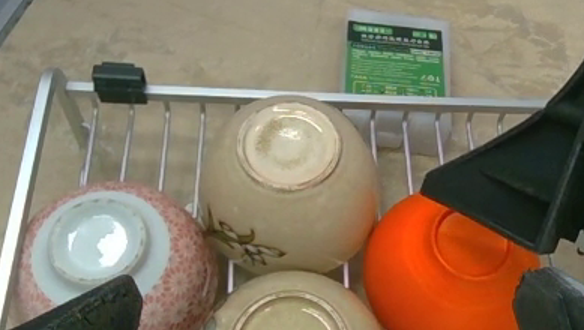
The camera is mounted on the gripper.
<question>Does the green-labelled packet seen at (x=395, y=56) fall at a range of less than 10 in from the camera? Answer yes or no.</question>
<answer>no</answer>
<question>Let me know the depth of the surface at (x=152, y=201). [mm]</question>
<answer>371 mm</answer>
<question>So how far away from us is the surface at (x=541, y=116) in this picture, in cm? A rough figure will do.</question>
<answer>28 cm</answer>
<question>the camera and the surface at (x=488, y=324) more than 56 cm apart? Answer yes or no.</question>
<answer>no</answer>
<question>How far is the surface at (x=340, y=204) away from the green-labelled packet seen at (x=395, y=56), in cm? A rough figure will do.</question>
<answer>17 cm</answer>
